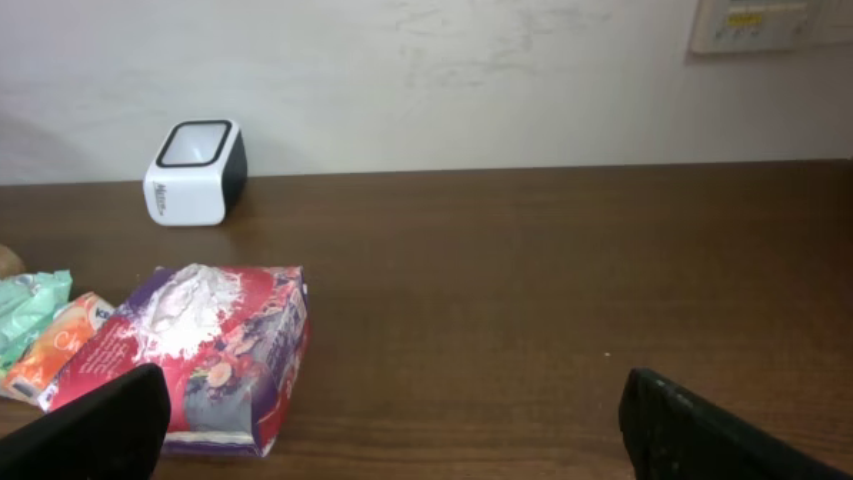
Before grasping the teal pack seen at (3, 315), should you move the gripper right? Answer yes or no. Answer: no
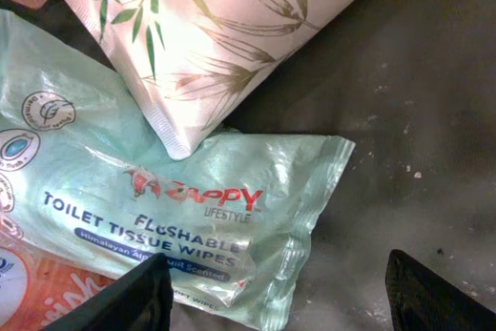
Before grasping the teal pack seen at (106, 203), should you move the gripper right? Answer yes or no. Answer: no
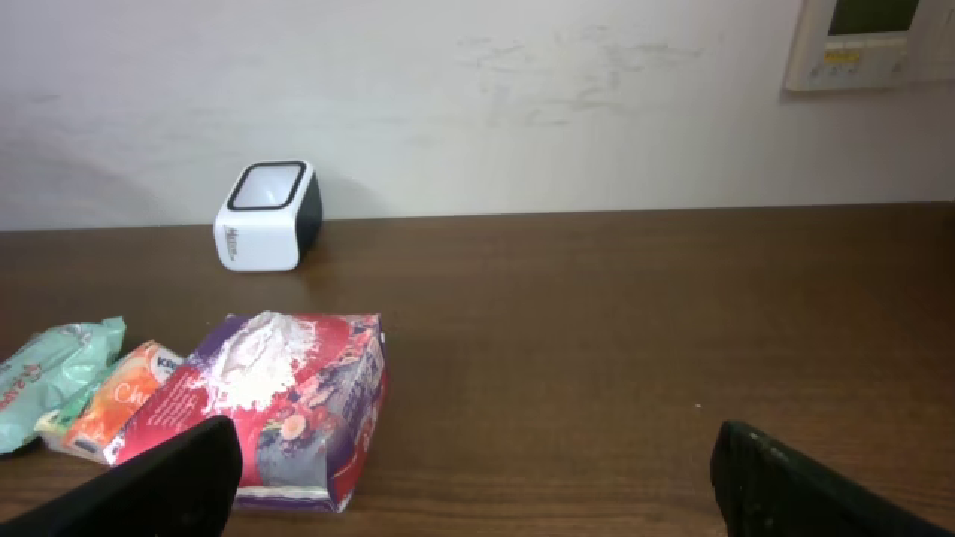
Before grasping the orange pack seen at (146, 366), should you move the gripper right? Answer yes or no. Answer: no
